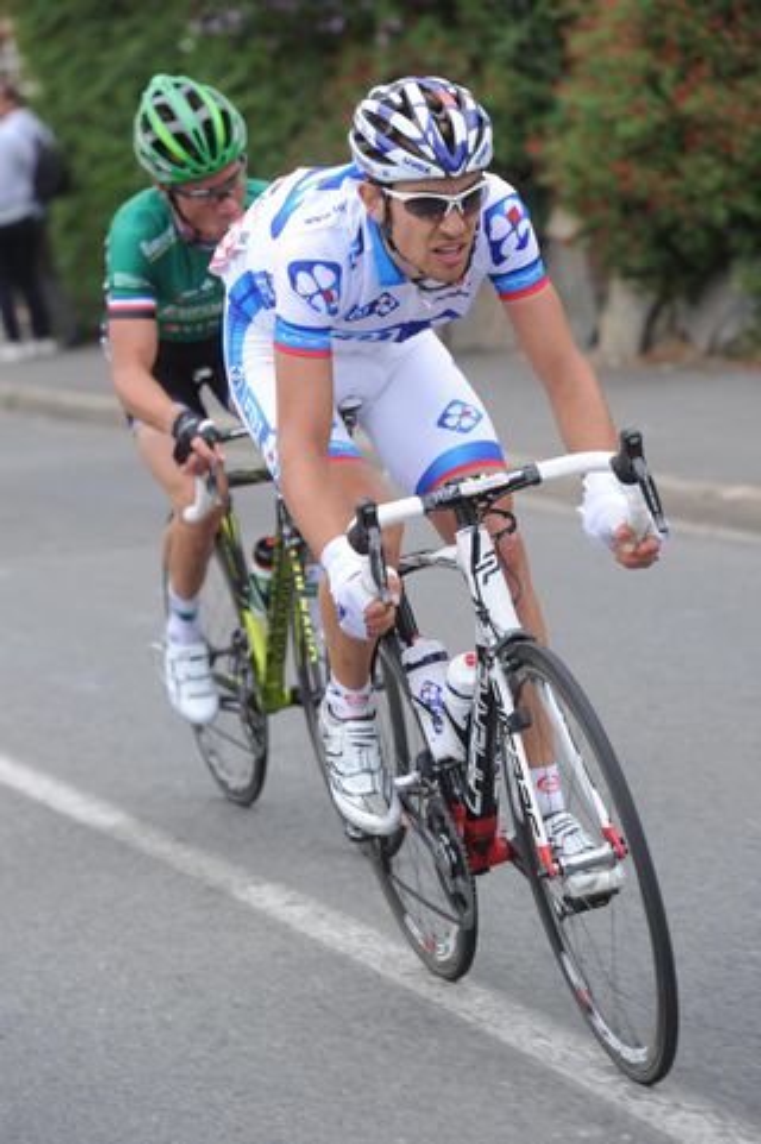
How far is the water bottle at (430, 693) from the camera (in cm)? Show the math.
Edges: (422, 637), (440, 762)
Actual size ≈ 26.2 cm
Size in pixels = √((440 − 422)² + (762 − 637)²) = 126 px
Focal length ≈ 4580 px
Depth = focal length × actual size ÷ size in pixels = 4580 × 26.2 ÷ 126 = 952.3 cm
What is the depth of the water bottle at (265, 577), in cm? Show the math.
Edges: (264, 536), (261, 610)
Actual size ≈ 19.5 cm
Size in pixels = √((264 − 261)² + (610 − 536)²) = 74 px
Depth = focal length × actual size ÷ size in pixels = 4580 × 19.5 ÷ 74 = 1206.9 cm
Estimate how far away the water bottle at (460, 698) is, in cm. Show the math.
Edges: (468, 651), (464, 757)
Actual size ≈ 21.6 cm
Size in pixels = √((468 − 464)² + (757 − 651)²) = 106 px
Depth = focal length × actual size ÷ size in pixels = 4580 × 21.6 ÷ 106 = 933.3 cm
